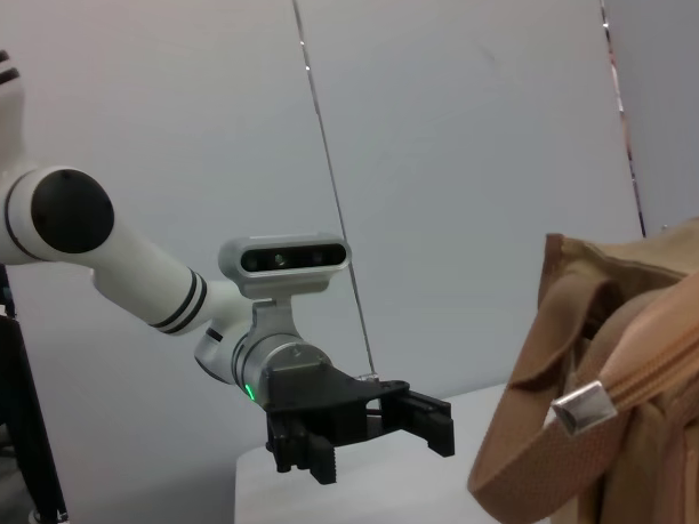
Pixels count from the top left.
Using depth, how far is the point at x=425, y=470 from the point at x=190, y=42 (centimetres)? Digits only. 59
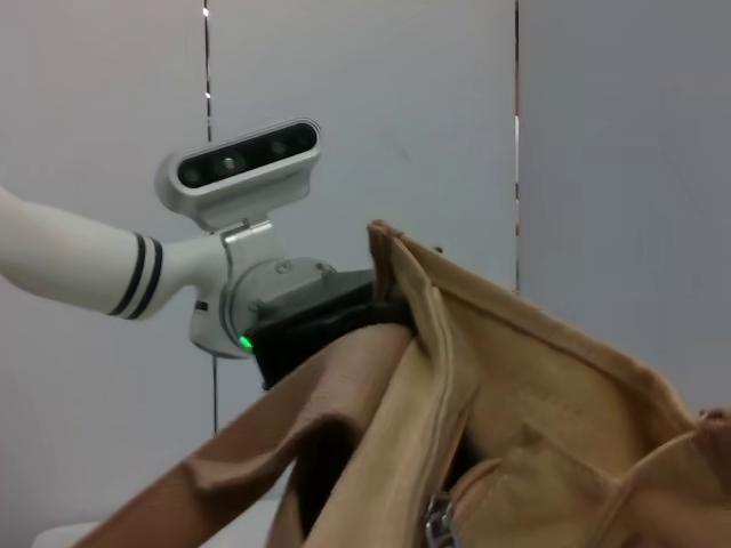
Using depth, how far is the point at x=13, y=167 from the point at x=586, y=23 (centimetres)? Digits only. 68
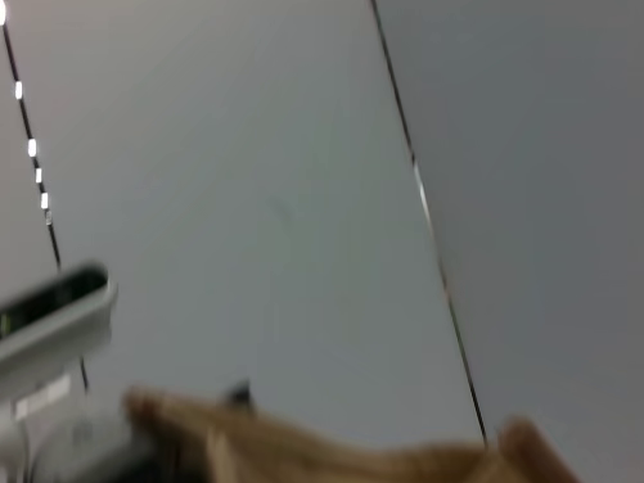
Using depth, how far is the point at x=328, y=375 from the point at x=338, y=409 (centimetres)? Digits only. 4
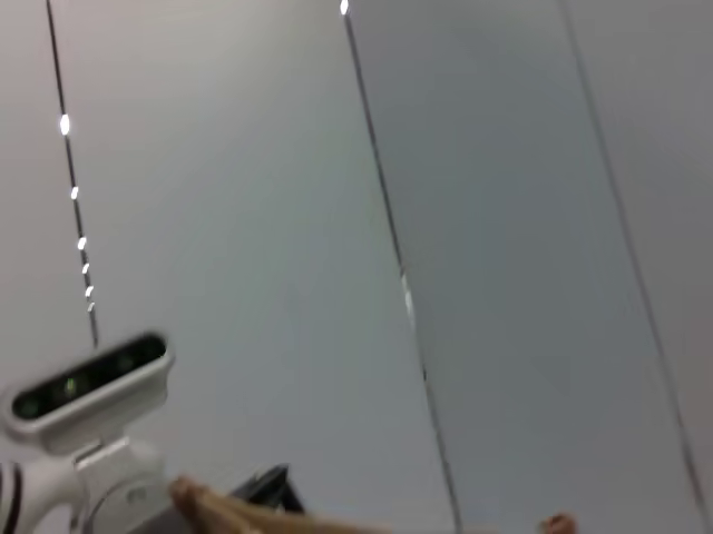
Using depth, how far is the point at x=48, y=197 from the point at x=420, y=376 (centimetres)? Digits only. 53
